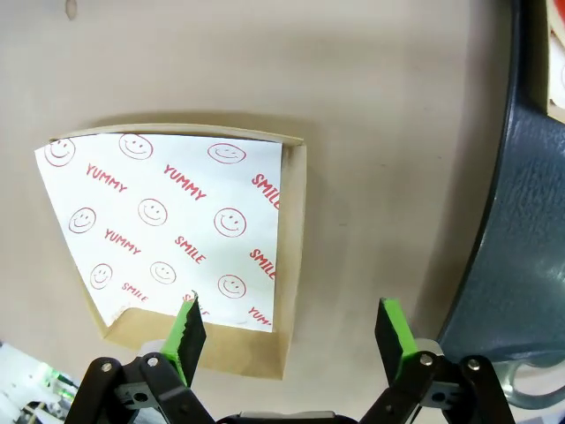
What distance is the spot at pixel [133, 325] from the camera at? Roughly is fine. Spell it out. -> twenty centimetres
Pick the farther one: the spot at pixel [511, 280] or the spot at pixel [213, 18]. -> the spot at pixel [511, 280]
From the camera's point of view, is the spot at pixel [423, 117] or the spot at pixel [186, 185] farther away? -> the spot at pixel [186, 185]
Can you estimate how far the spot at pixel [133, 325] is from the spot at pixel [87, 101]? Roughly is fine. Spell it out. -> fifteen centimetres
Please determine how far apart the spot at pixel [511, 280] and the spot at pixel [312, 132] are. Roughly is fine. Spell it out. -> fifteen centimetres
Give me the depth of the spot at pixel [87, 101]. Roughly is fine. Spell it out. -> fifteen centimetres
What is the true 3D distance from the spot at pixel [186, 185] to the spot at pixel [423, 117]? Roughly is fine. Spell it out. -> twelve centimetres
